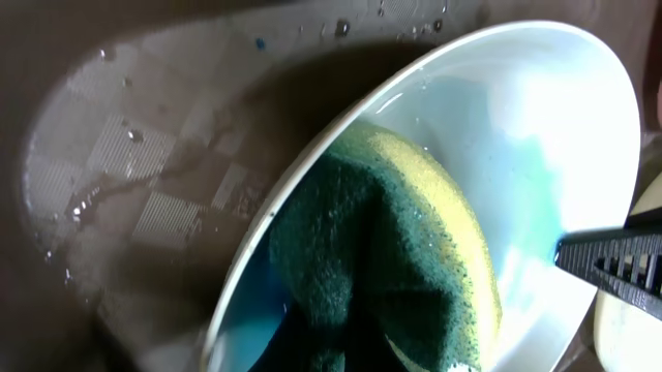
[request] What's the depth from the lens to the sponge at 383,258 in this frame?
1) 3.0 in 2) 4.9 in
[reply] 1
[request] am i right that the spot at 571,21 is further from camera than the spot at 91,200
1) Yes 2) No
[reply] 1
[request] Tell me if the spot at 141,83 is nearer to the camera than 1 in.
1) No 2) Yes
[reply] 1
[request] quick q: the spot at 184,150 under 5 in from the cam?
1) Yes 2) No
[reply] 1
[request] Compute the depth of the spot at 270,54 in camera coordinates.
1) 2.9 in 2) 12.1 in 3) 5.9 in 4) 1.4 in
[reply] 1
